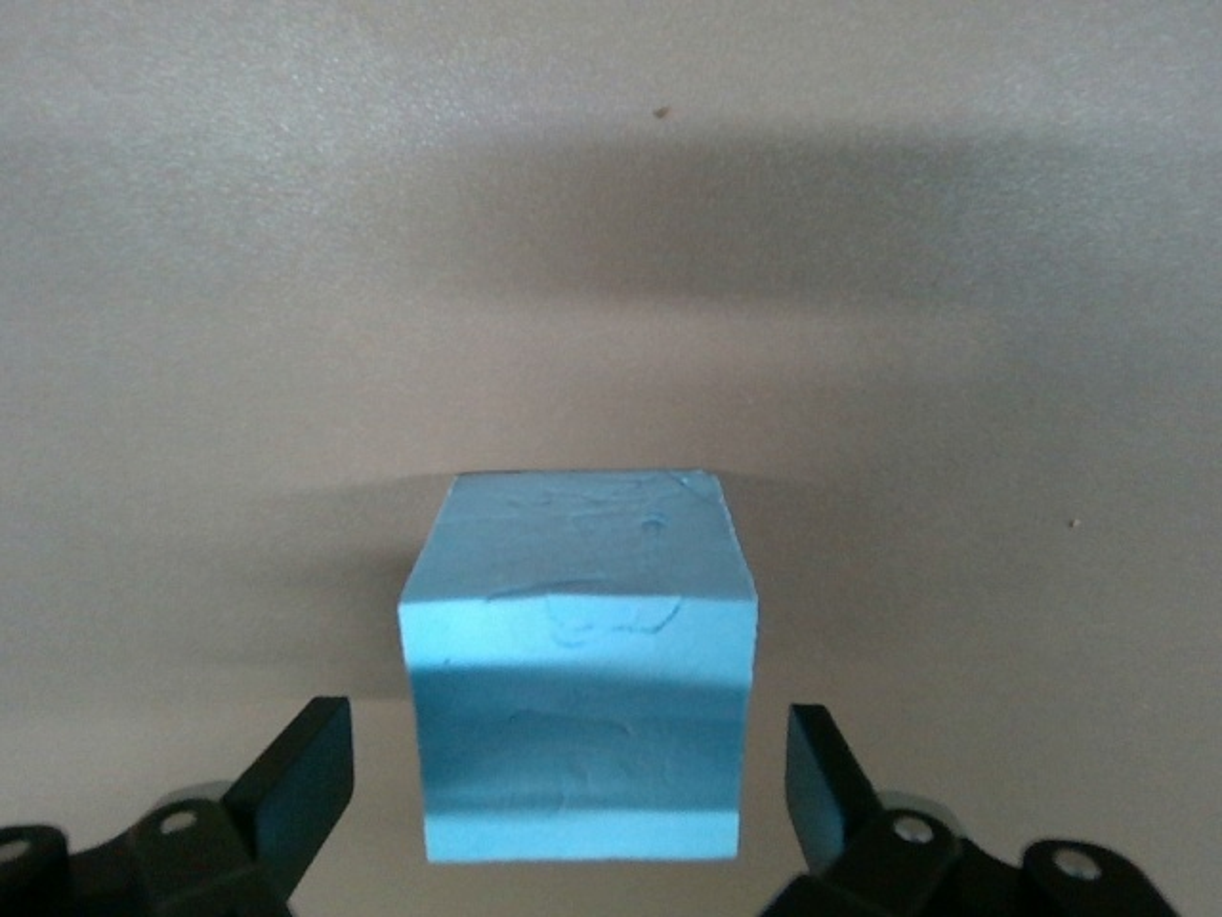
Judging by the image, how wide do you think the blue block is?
About 56 mm.
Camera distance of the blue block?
About 120 mm.
